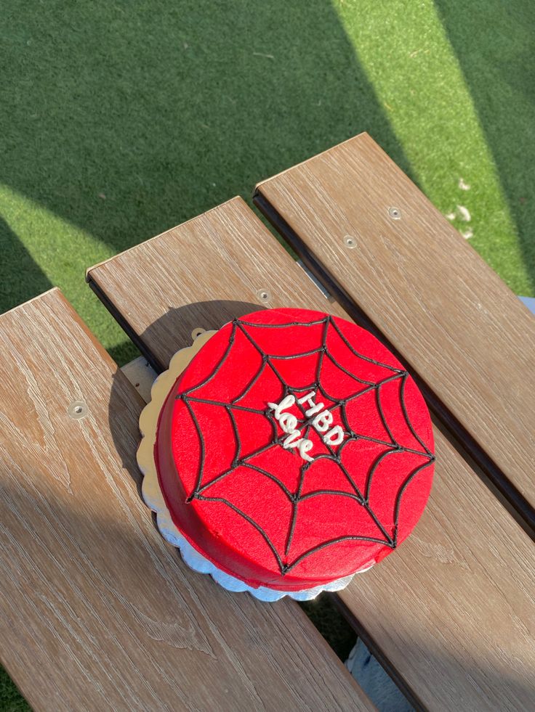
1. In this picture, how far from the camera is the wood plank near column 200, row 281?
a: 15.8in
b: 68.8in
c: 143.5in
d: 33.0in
d
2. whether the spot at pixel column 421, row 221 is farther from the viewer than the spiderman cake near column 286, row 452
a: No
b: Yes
b
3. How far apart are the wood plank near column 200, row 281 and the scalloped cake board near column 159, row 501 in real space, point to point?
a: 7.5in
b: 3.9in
a
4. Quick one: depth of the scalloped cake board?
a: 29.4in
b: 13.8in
a
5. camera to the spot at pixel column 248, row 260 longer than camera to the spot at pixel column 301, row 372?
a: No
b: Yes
b
